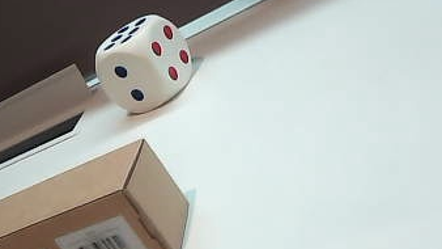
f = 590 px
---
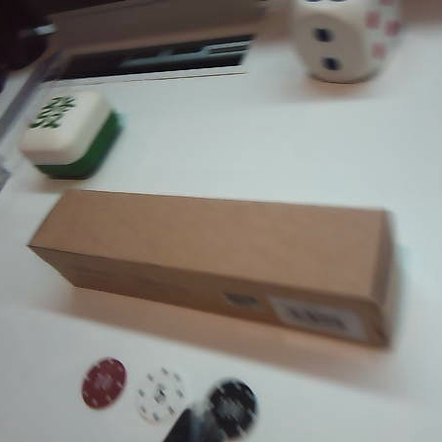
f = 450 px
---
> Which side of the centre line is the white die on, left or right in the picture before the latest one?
left
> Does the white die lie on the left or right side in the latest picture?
right
